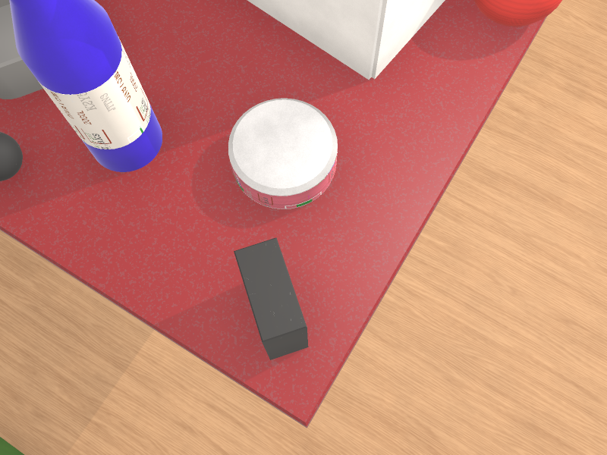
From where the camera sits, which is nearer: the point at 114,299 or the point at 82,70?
the point at 82,70

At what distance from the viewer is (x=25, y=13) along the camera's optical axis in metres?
0.341

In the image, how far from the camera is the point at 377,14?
0.449 m

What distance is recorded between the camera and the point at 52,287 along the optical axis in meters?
1.178

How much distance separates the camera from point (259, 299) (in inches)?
15.09

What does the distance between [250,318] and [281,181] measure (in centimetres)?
10.6

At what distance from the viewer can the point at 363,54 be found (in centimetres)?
50.2

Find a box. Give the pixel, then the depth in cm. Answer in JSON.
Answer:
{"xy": [272, 298], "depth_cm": 38.4}

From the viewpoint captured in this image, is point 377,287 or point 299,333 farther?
point 377,287

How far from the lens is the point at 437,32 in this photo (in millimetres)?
544

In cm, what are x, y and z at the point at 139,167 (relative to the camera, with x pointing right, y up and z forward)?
(-13.5, 4.9, 49.9)

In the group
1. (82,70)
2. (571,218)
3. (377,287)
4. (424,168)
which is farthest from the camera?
(571,218)

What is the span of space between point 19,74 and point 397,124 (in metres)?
0.317

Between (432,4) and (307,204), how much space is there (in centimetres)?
21.2

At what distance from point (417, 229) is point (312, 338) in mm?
119

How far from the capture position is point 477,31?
1.783 ft

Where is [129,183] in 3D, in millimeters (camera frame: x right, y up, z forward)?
(-142, 36, 497)

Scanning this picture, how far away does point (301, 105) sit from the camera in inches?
18.87
